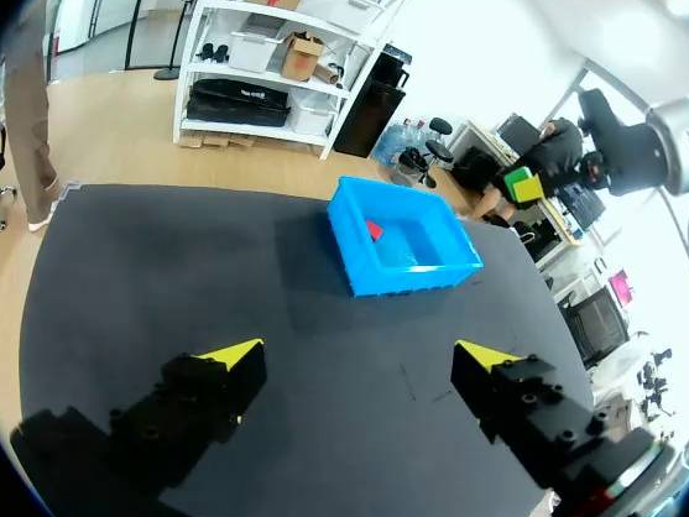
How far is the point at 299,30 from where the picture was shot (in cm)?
122.0

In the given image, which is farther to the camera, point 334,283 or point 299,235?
point 299,235

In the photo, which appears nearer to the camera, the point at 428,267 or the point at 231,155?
the point at 428,267

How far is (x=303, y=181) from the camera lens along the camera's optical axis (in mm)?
1622

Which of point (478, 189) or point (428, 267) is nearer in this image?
point (428, 267)

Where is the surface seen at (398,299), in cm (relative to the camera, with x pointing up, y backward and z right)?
(-6.1, -36.9, 7.9)

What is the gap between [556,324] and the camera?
0.55 m

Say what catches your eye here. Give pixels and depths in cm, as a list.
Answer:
- counter (198,269): 26.5 cm

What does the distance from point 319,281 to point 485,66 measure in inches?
109.30

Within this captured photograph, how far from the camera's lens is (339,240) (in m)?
0.37

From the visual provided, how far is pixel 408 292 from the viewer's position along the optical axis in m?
0.39

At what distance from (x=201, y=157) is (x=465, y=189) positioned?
8.881ft

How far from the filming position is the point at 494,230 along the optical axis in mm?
681

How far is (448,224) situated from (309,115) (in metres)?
1.51

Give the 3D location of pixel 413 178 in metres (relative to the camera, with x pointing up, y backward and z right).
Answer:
(0.673, -2.072, 0.581)

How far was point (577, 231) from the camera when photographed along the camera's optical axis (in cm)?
180.5

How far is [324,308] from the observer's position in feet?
1.02

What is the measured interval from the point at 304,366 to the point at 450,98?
8.740 feet
